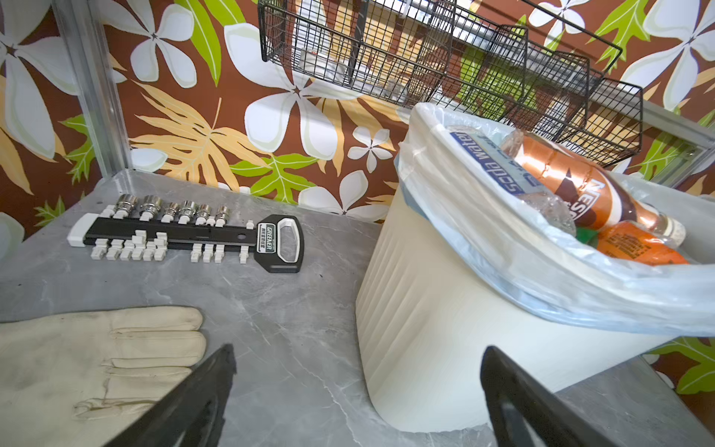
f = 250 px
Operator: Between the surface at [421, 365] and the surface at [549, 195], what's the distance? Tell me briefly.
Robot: Approximately 16.5cm.
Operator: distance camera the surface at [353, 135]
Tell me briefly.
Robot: Close to 51.6cm.
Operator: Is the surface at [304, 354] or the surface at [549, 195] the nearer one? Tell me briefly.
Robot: The surface at [549, 195].
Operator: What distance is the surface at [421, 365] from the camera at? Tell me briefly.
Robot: I'd say 22.4cm.
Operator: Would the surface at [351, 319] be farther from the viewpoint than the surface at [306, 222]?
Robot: Nope
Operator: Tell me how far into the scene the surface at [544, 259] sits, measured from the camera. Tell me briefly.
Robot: 12.3cm from the camera.
